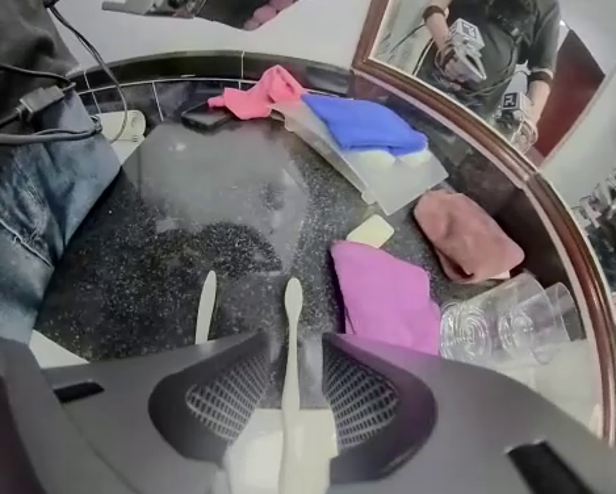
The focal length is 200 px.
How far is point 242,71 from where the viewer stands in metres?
0.32

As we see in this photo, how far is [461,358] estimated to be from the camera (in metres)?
0.15

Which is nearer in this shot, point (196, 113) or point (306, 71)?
point (196, 113)

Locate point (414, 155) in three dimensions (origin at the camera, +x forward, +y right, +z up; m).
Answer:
(0.248, 0.153, 0.128)

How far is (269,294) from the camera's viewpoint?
17.0 centimetres

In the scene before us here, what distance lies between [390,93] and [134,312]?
0.50m

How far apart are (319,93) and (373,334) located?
1.571ft

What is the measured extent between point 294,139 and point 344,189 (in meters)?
0.13

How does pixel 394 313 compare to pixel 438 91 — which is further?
pixel 438 91

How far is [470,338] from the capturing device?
14.9 centimetres

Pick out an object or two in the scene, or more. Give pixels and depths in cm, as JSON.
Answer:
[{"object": "bench", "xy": [180, 248], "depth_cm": 17.3}, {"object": "white toothbrush", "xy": [290, 301], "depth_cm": 16.4}]

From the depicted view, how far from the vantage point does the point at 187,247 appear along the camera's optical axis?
0.574ft

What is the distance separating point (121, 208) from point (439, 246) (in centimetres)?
38.6

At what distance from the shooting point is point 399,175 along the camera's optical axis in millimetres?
238

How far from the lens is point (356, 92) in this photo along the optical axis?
1.143 feet

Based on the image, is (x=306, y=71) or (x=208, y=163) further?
(x=306, y=71)

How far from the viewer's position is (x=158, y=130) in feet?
0.84

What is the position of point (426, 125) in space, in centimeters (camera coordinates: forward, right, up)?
(29.0, 21.5, 21.5)
